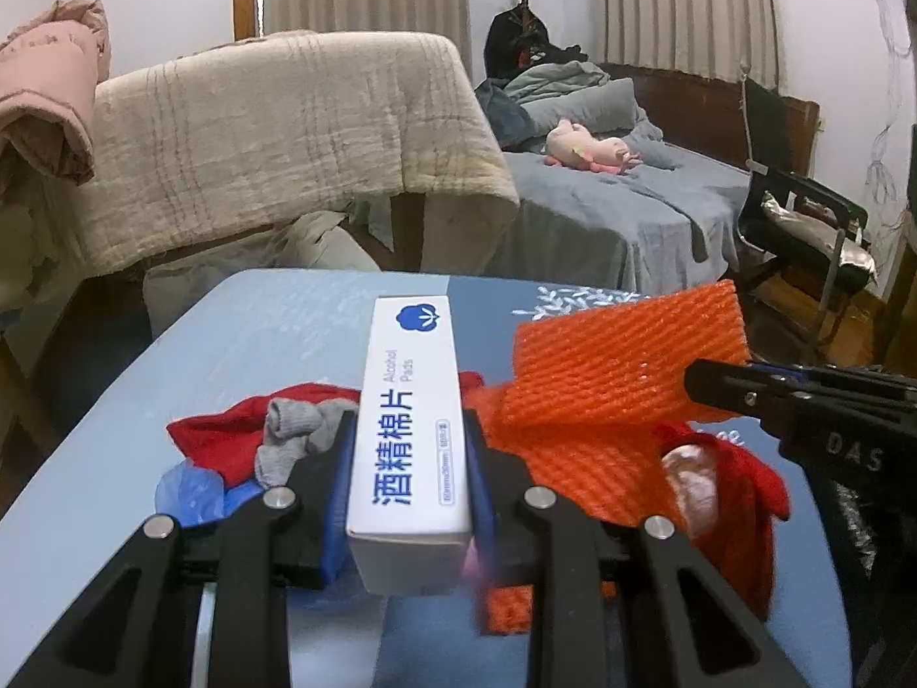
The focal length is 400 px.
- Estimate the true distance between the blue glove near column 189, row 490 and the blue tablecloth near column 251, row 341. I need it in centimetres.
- 19 cm
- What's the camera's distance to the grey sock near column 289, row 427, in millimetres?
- 190 mm
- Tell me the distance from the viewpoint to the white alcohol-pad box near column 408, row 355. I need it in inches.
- 5 in
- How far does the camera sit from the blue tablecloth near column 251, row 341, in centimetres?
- 34 cm
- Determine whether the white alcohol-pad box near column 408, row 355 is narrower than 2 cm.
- no
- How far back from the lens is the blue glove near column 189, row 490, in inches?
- 7 in
